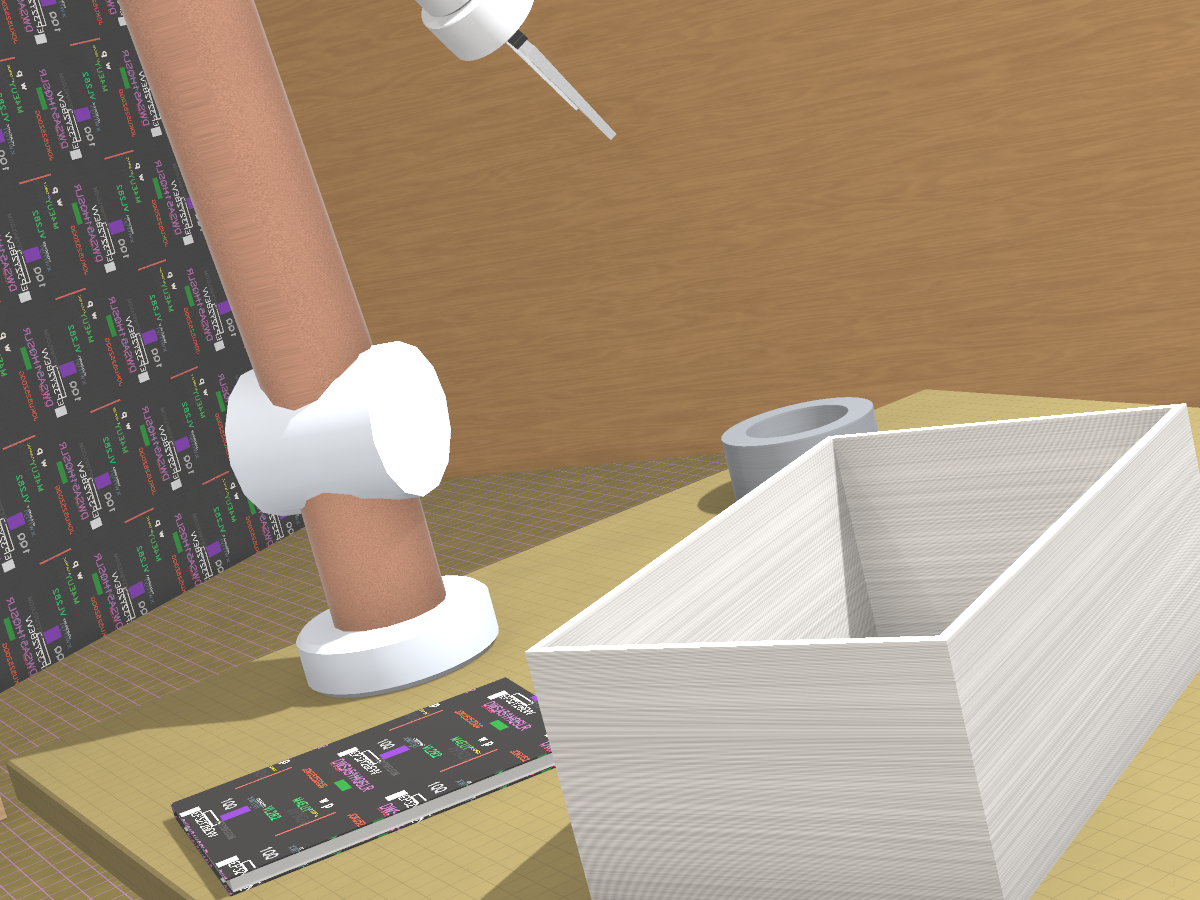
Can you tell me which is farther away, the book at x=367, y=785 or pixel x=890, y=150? pixel x=890, y=150
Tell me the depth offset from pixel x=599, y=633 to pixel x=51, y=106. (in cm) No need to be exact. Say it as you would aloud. three hundred seventy-six centimetres
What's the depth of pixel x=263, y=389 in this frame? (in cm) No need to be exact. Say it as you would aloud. one hundred twenty-nine centimetres
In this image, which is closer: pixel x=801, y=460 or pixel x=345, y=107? pixel x=801, y=460
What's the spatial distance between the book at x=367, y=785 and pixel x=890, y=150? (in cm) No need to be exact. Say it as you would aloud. three hundred fifty-two centimetres
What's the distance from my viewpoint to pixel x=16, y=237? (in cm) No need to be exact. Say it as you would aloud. four hundred fifty-nine centimetres
